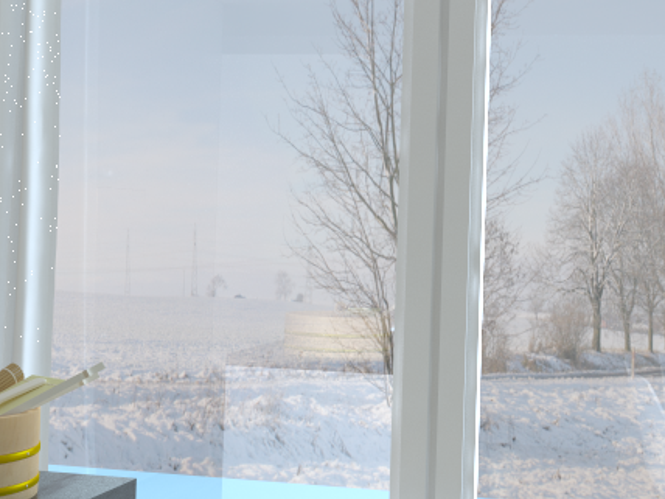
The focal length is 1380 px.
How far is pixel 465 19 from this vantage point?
334cm

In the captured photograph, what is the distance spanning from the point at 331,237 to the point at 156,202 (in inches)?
18.9

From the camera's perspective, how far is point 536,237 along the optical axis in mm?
3336

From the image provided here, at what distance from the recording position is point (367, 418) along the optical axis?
345 centimetres

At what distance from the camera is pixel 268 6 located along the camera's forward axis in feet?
11.5

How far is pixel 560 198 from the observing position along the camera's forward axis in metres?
3.32

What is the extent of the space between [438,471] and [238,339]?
61 centimetres

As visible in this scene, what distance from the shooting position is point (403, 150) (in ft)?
11.2

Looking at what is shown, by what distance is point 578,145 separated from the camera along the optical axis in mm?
3308

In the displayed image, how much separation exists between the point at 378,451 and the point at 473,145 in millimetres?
795

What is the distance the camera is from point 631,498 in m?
3.29

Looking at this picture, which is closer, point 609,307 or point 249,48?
point 609,307

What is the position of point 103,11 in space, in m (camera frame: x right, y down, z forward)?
(-0.60, -0.63, 3.61)

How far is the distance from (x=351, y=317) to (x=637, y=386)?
716mm

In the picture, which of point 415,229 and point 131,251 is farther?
point 131,251

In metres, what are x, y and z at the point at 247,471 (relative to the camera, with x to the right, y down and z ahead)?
(-0.21, 0.56, 3.52)

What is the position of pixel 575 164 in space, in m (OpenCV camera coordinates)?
(0.59, -0.21, 3.31)

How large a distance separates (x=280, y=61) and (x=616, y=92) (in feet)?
2.78

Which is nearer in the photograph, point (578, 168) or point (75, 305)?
point (578, 168)

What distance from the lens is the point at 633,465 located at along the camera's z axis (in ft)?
10.8

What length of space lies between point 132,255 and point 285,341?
1.53 ft
